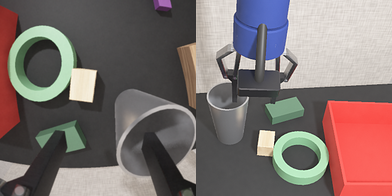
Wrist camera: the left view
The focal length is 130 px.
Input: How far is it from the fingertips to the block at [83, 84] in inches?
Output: Distance is 3.3 inches.
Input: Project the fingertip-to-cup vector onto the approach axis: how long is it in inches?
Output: 2.1 inches along the approach axis.
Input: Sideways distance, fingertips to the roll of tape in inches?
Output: 5.2 inches left or so.
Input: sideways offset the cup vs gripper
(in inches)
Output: I'd say 2.8 inches right.
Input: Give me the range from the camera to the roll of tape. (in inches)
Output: Depth: 6.1 inches.
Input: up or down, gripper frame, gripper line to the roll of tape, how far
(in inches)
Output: Offset is 2.7 inches up.
